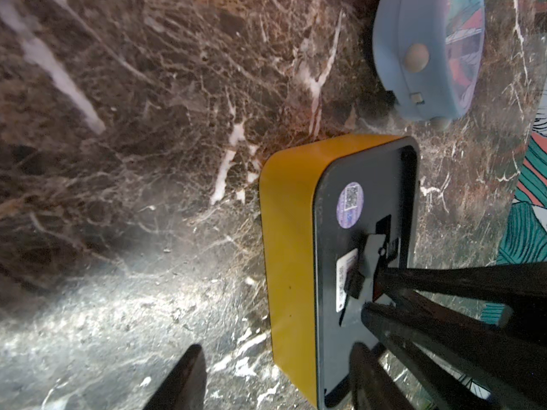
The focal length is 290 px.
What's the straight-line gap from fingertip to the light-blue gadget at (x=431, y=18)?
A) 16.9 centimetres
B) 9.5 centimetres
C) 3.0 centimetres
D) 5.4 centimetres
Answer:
A)
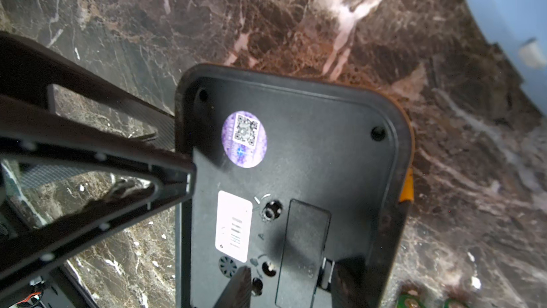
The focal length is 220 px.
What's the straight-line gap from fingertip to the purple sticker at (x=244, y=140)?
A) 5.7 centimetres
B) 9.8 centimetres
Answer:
A)
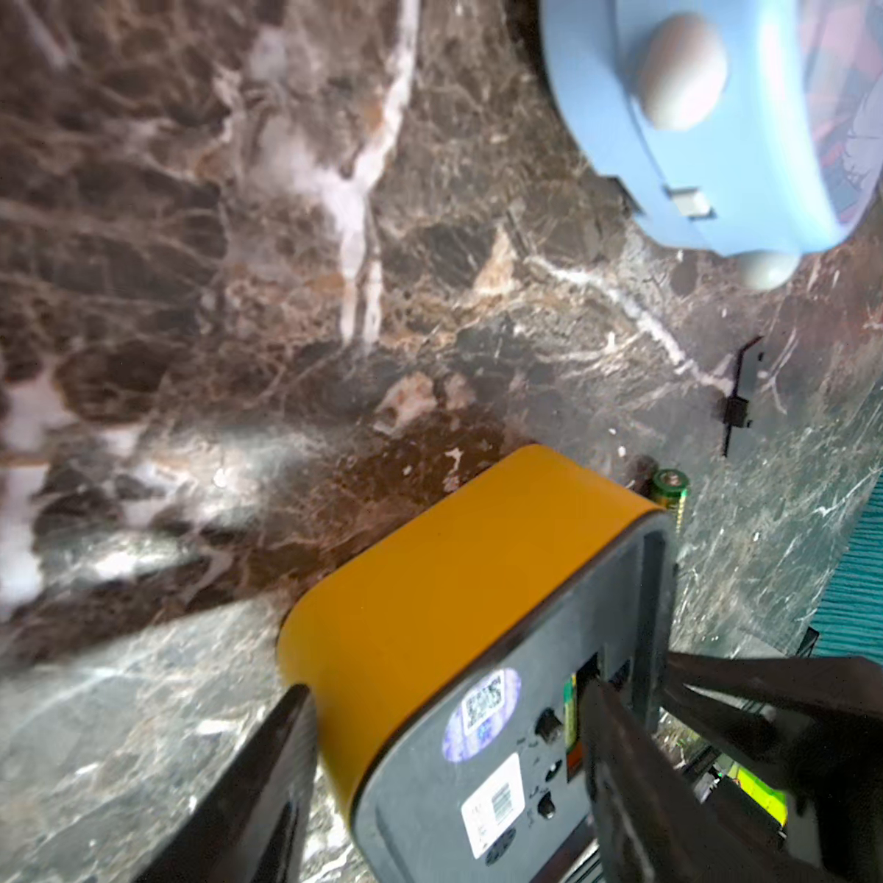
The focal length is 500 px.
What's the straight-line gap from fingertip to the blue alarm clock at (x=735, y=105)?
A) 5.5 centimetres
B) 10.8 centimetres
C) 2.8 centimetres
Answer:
B)
